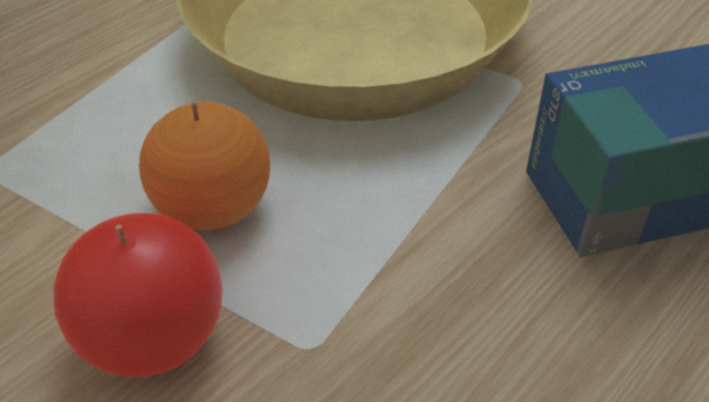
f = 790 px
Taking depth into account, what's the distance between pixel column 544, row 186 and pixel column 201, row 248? approximately 199 millimetres
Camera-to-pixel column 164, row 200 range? approximately 399 millimetres
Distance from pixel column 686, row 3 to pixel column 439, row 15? approximately 187 millimetres
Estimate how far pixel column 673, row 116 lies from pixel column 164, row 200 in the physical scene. approximately 255 millimetres
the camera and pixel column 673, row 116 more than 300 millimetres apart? yes
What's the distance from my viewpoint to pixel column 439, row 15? approximately 577 millimetres
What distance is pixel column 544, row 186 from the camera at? approximately 444 millimetres
